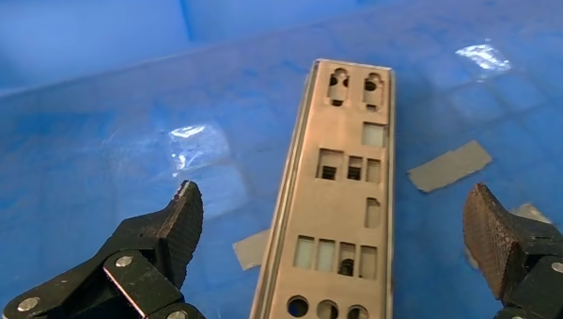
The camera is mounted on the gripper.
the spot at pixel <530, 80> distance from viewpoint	256 mm
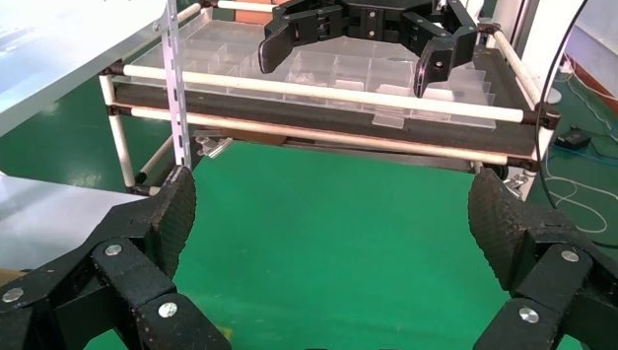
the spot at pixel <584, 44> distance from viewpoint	3178 mm
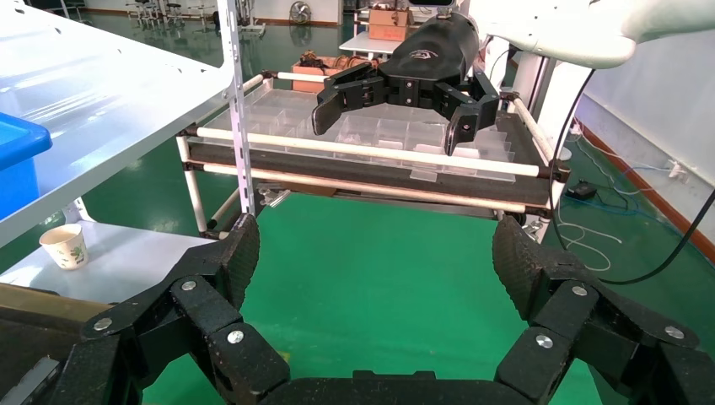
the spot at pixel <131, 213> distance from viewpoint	2170 mm
